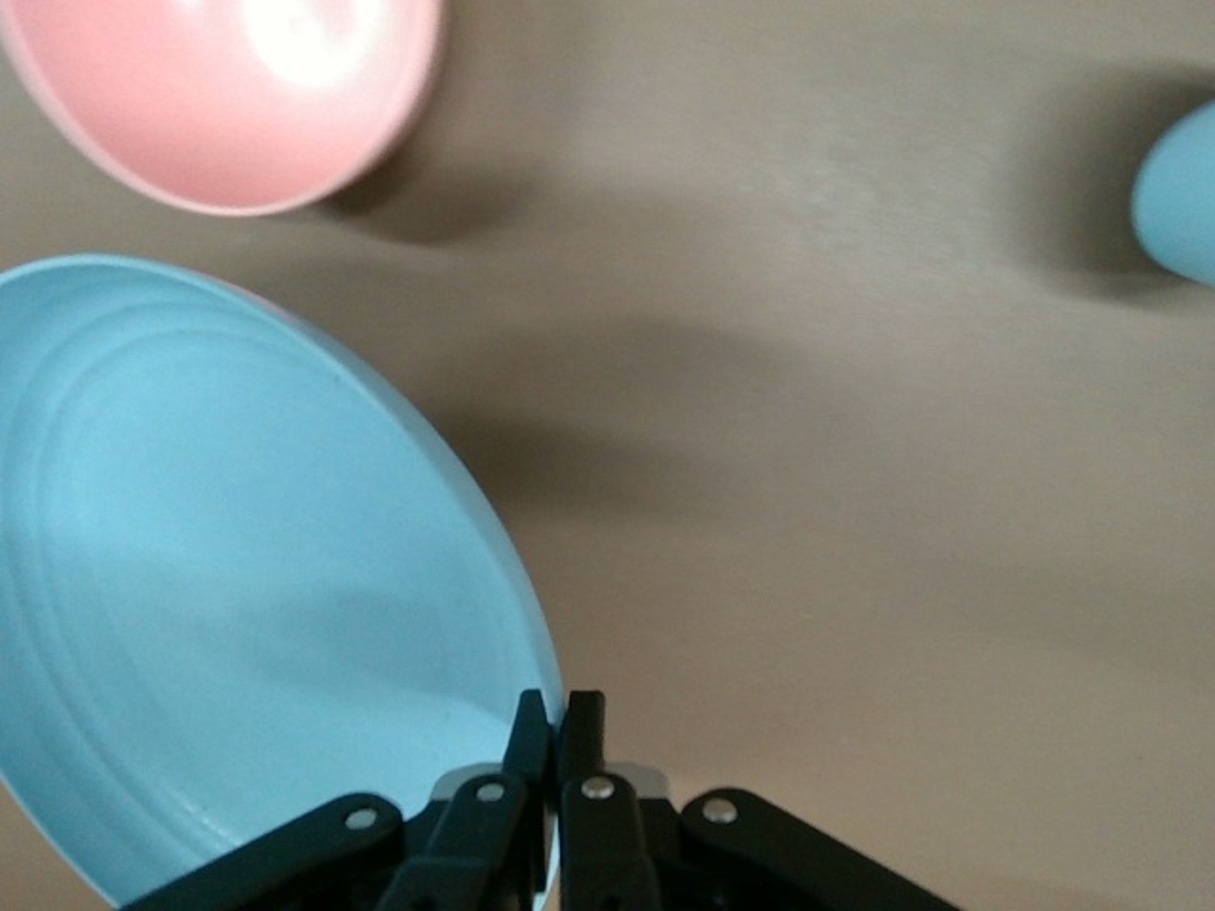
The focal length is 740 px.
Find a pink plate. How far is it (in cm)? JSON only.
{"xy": [221, 105], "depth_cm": 25.6}
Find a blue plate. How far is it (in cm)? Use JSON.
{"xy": [272, 612], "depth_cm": 19.4}
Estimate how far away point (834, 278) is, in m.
0.266
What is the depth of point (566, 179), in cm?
26.6
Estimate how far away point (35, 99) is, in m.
0.280
